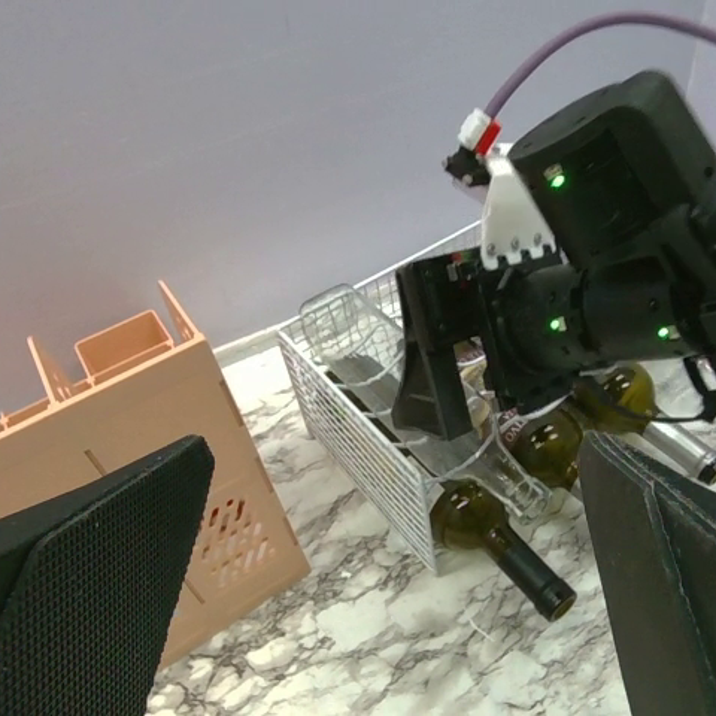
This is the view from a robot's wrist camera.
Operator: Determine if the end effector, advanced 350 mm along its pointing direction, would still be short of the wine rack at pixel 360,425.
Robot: No.
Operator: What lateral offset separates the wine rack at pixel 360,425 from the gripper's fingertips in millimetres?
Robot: left 39
